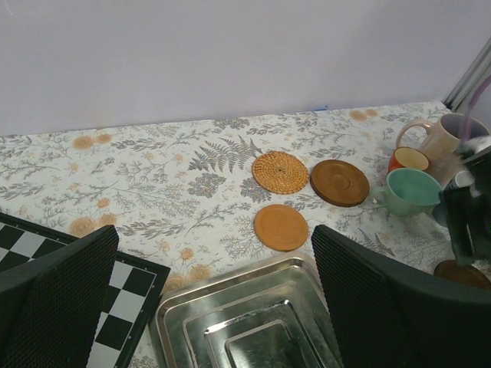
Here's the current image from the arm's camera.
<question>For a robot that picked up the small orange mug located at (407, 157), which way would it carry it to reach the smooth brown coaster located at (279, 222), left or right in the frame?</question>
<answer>left</answer>
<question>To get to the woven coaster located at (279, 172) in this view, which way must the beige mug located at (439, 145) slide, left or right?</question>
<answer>left</answer>
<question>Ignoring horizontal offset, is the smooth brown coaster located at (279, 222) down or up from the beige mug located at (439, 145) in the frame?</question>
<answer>down</answer>
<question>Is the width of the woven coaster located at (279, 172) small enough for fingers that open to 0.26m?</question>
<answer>Yes.</answer>
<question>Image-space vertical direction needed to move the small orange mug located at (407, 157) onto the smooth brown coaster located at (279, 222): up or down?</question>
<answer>down</answer>
